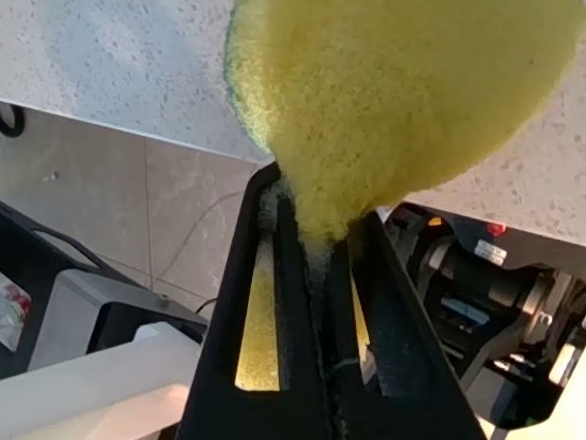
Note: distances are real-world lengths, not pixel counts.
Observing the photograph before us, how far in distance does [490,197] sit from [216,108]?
15.2cm

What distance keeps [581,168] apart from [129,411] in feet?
0.893

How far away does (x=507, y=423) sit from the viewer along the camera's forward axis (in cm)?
106.9

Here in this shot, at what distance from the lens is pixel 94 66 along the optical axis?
41.6cm

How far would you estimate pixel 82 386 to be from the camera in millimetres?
376

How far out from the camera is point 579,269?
38.63 inches

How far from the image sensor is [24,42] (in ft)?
1.460

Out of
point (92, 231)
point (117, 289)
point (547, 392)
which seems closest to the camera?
point (117, 289)

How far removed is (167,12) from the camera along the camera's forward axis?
0.370 meters

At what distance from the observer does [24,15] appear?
17.21 inches

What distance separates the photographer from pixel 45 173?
6.120ft

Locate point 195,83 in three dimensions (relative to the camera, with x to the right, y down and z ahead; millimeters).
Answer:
(-55, -75, 373)

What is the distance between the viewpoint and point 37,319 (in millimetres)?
531

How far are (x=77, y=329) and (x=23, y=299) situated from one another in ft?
0.224

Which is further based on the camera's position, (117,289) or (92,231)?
(92,231)

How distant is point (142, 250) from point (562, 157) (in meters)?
1.525

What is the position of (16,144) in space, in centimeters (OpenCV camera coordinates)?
(-80.4, -21.5, 190.6)

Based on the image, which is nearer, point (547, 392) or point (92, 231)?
point (547, 392)

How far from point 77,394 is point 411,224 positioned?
2.470ft

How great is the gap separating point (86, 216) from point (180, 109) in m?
1.512

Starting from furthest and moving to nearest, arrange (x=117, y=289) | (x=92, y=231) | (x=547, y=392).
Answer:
(x=92, y=231), (x=547, y=392), (x=117, y=289)

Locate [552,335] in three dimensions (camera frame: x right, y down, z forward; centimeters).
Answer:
(39.0, 17.6, 106.2)
